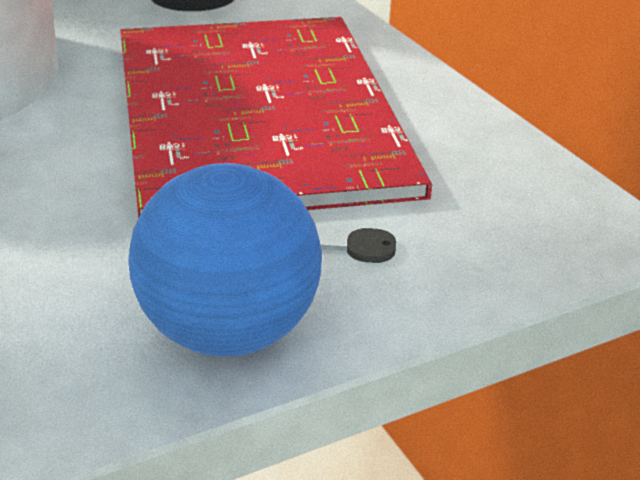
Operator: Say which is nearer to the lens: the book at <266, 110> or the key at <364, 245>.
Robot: The key
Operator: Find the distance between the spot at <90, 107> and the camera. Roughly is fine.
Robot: Roughly 57 cm
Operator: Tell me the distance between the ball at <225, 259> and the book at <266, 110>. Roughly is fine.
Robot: Roughly 21 cm
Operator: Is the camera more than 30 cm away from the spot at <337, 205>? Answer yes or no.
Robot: Yes
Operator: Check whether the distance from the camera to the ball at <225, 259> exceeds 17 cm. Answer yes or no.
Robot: Yes
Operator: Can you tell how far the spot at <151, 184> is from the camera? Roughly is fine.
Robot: Roughly 49 cm
